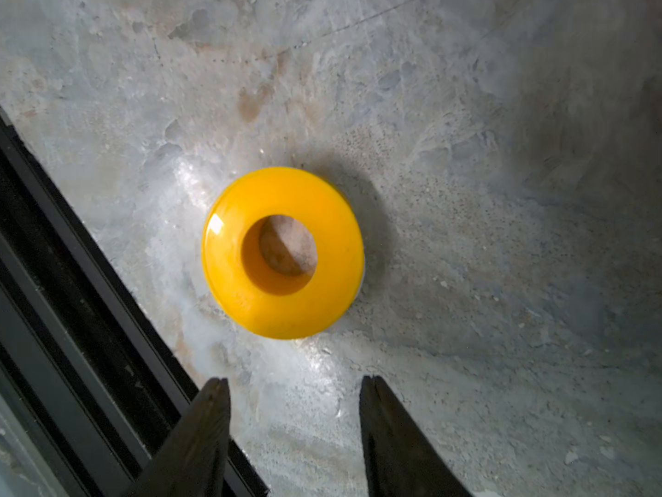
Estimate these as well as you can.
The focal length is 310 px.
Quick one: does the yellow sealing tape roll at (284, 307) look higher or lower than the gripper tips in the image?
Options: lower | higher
higher
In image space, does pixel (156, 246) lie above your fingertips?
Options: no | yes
yes
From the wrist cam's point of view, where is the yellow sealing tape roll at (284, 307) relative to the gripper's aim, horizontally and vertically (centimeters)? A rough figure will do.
0 cm to the left, 1 cm up
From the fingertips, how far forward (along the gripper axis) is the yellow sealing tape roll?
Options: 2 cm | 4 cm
2 cm
